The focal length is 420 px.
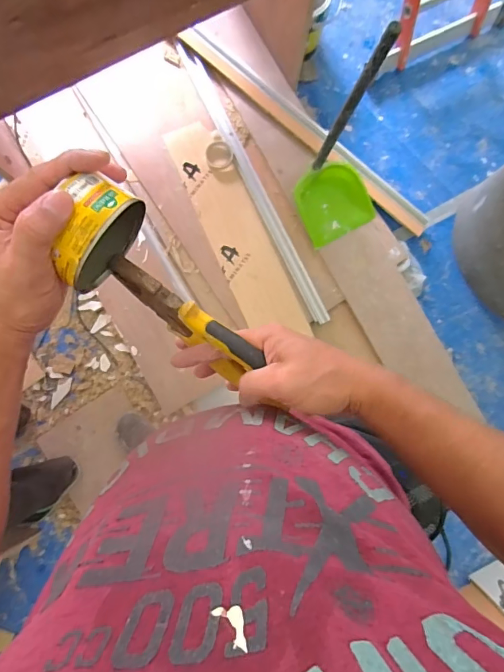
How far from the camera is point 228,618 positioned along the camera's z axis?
0.642ft

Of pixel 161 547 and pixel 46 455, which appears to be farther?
pixel 46 455

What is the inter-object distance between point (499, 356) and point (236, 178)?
1.000 meters

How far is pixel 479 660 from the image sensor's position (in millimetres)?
172

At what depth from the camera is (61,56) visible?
2.717ft

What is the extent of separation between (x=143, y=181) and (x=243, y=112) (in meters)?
0.386

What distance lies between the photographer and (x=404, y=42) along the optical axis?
1.306 metres

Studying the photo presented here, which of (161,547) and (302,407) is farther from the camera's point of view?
(302,407)

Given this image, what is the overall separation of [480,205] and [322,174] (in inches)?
18.55

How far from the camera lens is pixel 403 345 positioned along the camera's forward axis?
1353 mm

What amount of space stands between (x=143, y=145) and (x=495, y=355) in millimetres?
1279

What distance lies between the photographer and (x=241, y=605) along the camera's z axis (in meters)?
0.199

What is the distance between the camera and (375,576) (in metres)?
0.220

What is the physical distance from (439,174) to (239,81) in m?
0.718

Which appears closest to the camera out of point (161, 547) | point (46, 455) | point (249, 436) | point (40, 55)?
point (161, 547)

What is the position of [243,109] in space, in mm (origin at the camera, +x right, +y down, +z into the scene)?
(-28, -715, 1326)

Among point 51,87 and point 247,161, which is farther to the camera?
point 247,161

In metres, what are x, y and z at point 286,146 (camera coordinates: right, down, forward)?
(0.108, -0.590, 1.306)

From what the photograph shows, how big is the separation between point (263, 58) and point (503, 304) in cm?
107.4

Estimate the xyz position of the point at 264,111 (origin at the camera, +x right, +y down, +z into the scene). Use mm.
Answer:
(39, -709, 1325)

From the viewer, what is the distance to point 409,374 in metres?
1.336

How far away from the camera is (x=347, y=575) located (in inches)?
8.58

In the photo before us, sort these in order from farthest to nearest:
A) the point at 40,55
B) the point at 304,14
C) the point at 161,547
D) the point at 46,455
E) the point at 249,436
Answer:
the point at 46,455 → the point at 304,14 → the point at 40,55 → the point at 249,436 → the point at 161,547
